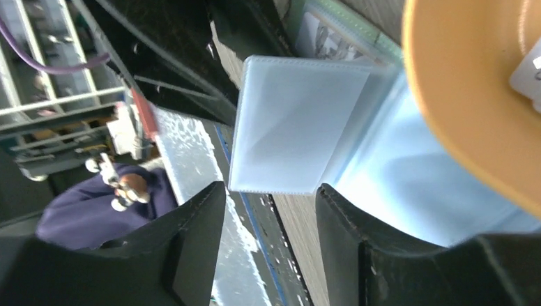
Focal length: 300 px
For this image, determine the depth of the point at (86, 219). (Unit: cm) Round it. ~110 cm
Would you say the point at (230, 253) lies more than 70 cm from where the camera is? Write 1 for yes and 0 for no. 0
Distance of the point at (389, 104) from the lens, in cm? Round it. ~13 cm
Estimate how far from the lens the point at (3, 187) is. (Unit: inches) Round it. ~114 in
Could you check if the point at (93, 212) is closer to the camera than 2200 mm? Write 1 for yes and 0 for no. 1
